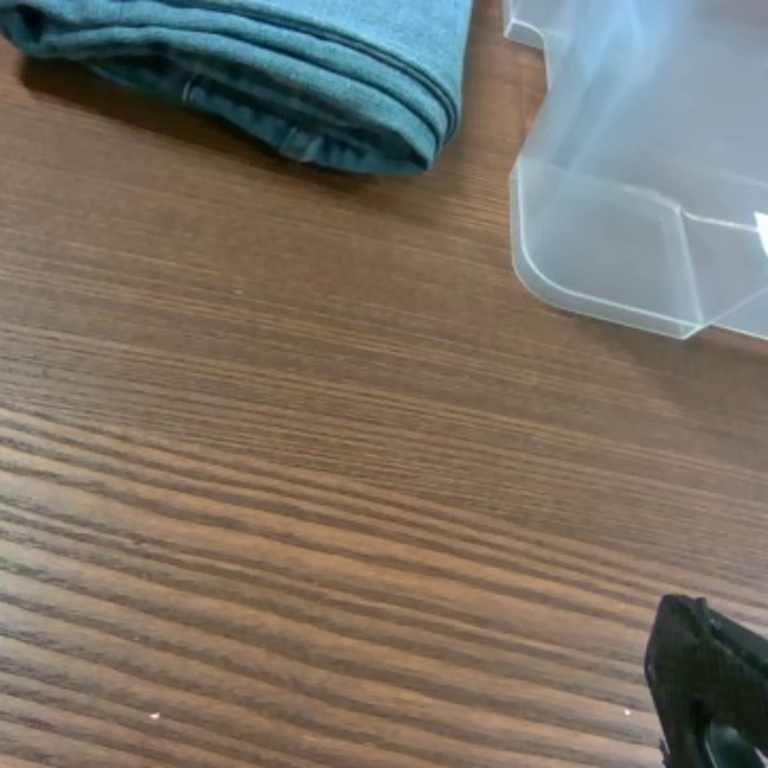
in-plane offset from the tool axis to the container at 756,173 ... 126 millimetres right, 40 millimetres up
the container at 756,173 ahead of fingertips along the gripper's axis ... 133 millimetres
